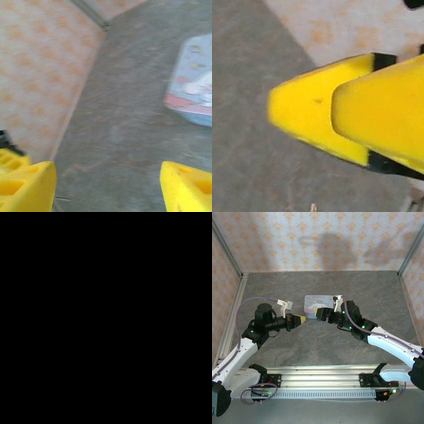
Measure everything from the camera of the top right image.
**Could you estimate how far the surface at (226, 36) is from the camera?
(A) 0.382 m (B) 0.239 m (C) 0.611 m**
C

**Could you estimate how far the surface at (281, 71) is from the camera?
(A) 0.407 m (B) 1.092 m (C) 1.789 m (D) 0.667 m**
D

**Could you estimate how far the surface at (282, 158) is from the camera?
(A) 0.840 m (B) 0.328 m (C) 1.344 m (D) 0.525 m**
D

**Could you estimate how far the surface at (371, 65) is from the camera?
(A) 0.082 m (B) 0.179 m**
B

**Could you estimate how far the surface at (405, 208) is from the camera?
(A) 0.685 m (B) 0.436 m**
A

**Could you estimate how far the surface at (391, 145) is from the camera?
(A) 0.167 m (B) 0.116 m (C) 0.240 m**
B

